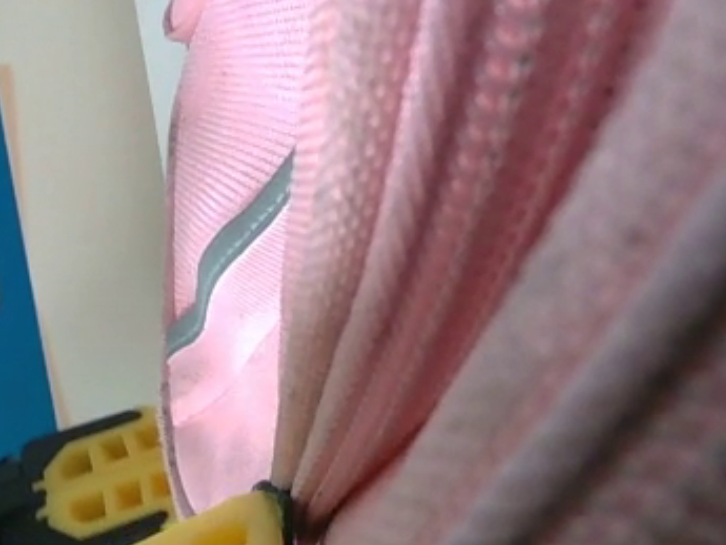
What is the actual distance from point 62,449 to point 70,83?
1.942 feet

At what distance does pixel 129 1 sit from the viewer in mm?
792

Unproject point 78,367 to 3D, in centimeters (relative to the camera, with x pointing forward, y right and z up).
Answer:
(77.4, -26.9, -8.9)

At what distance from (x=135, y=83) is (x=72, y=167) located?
0.103 m

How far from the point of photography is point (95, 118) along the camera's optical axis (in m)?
0.780

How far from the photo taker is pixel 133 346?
796 millimetres

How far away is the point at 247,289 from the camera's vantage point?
0.629 ft

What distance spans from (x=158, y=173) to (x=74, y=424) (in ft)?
0.829

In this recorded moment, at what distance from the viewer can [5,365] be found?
0.746 metres

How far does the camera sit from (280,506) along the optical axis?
0.087 meters

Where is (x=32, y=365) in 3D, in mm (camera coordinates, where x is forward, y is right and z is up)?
(756, -307, -86)

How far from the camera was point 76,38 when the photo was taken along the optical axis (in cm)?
77.2

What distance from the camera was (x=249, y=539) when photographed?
0.080m

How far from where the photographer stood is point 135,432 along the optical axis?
0.867ft

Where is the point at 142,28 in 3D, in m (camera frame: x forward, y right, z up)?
(0.740, -0.202, 0.223)
